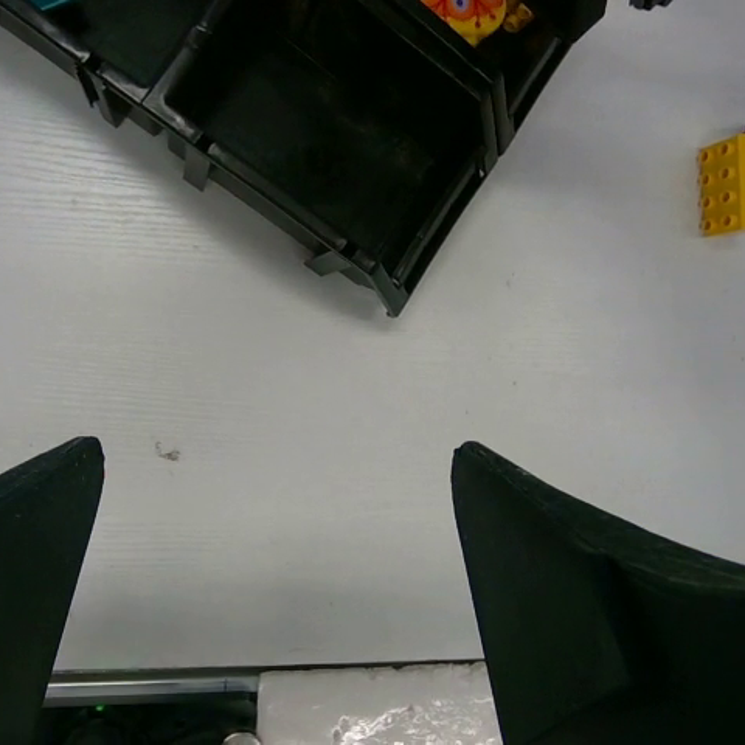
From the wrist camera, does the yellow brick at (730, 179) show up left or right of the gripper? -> right
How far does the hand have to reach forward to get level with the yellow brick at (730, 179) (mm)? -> 284mm
